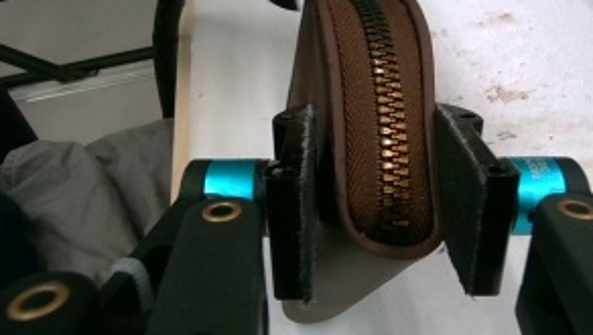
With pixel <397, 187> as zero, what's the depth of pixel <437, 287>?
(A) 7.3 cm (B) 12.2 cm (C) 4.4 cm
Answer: (A)
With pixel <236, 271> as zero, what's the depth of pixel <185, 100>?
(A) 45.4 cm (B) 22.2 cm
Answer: (B)
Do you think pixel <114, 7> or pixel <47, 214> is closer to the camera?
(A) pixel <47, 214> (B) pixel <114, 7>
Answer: (A)
